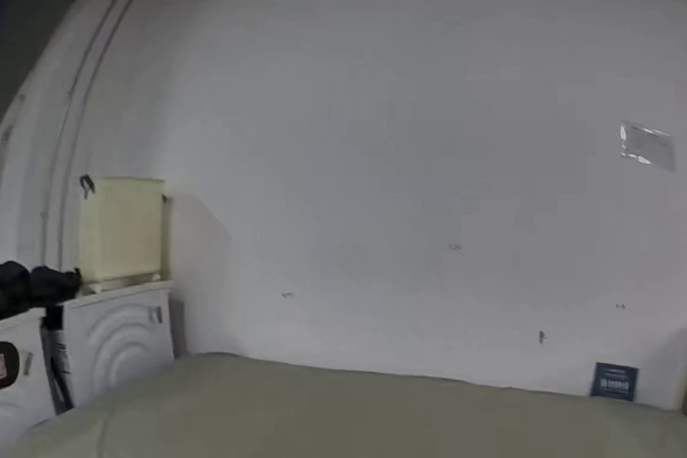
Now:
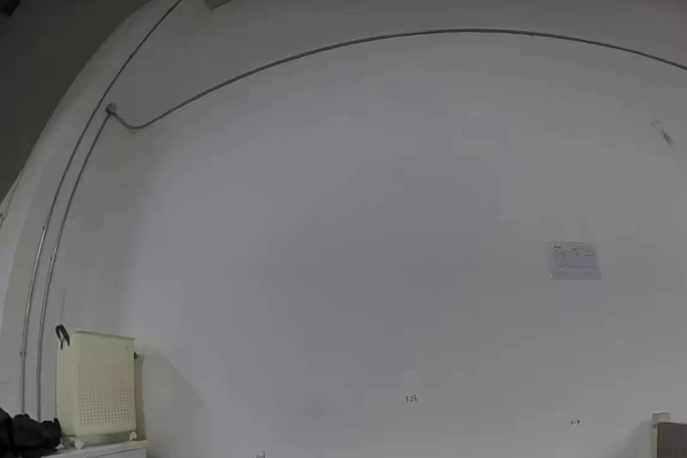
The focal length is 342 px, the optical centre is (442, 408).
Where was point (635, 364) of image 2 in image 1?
out of view
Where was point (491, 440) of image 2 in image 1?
[529, 305]
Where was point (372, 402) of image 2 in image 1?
[411, 247]
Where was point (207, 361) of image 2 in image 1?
[240, 198]
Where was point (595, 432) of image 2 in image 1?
[636, 324]
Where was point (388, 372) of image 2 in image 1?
[433, 217]
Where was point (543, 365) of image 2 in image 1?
[598, 241]
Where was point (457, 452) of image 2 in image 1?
[492, 311]
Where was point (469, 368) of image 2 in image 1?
[519, 228]
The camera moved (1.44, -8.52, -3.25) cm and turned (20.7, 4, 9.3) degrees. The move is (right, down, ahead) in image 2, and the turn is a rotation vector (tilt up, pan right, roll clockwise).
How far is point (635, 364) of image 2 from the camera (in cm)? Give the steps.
In image 1: out of view, so can't triangulate
Estimated depth ≈ 121.6 cm
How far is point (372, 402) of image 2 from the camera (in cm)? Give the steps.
In image 1: (411, 247)
Lens distortion: too large to triangulate
Estimated depth ≈ 124.2 cm
